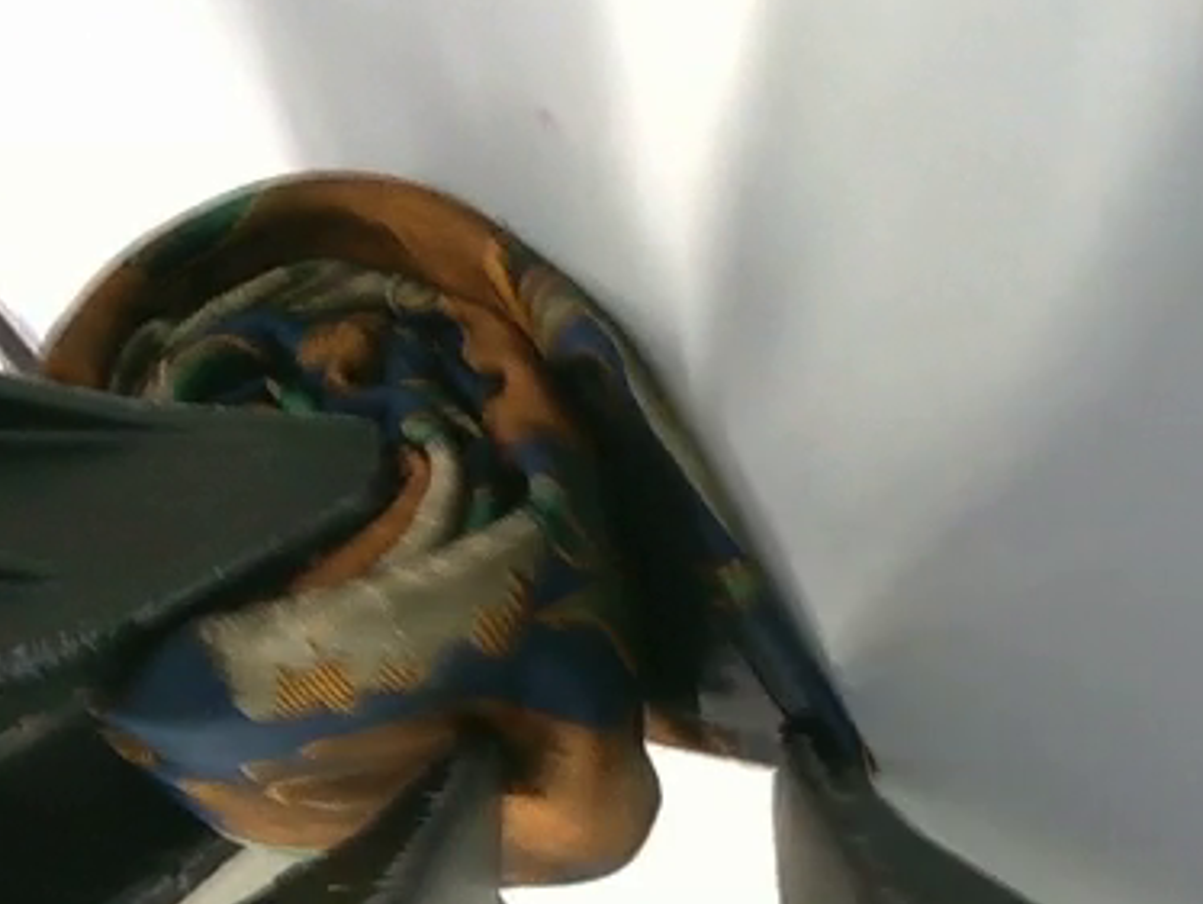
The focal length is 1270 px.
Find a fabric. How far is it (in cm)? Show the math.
Pixel: (548, 580)
Opposite edges: (111, 724), (649, 383)
Apparent span = √((649 − 111)² + (724 − 383)²) = 637 px
Physical span ≈ 6.8 cm
Depth = focal length × physical span ÷ apparent span = 1270 × 6.8 ÷ 637 = 13.6 cm
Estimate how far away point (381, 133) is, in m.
0.17
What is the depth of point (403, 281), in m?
0.16
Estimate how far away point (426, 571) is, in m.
0.13
